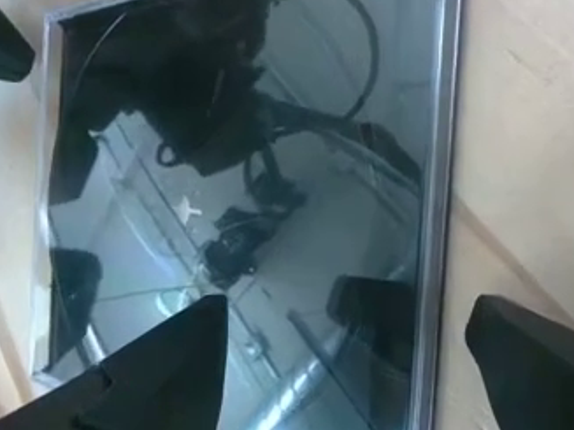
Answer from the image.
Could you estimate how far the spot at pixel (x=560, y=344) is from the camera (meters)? approx. 0.08 meters
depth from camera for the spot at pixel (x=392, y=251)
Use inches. approx. 5 inches
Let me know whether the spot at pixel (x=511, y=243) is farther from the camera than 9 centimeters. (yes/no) yes
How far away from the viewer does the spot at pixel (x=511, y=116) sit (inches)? approx. 4 inches
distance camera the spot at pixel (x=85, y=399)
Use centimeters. approx. 7 centimeters
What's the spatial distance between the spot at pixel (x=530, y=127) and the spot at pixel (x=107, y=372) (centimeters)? approx. 8 centimeters
